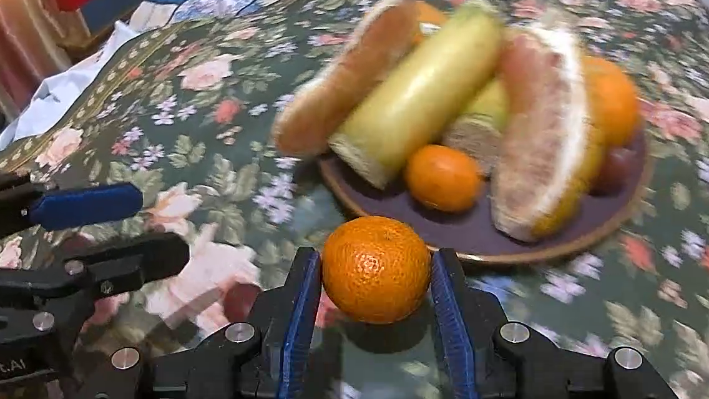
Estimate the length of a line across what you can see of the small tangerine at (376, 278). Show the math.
Real size ≈ 3.4 cm
Endpoints: (376, 216), (376, 325)
Apparent size = 325 - 216 = 109 px
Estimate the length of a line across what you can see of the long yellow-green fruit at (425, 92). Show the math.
Real size ≈ 3.8 cm
Endpoints: (398, 65), (454, 120)
Apparent size = sqrt((454 - 398)^2 + (120 - 65)^2) = 78 px
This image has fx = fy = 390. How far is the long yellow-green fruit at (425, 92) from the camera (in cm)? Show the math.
Depth = focal length * real size / apparent size = 390 * 3.8 / 78 = 19.0 cm
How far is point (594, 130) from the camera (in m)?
0.136
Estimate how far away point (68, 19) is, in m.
0.763
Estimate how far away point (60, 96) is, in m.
0.543
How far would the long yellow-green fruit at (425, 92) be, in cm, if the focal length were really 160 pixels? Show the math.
Depth = focal length * real size / apparent size = 160 * 3.8 / 78 = 7.8 cm
